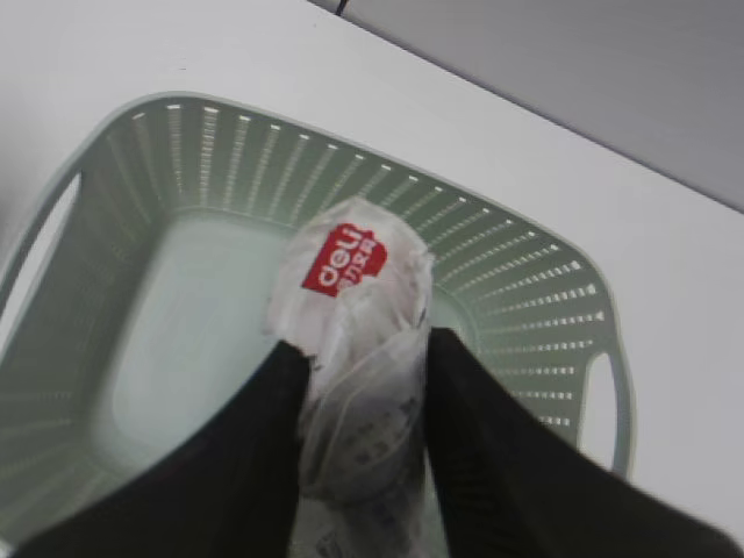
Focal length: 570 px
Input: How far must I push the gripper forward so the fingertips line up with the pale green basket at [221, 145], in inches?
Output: About 4.6 inches
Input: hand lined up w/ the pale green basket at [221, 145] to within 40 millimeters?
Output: No
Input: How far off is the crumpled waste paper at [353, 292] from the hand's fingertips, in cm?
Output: About 2.3 centimeters
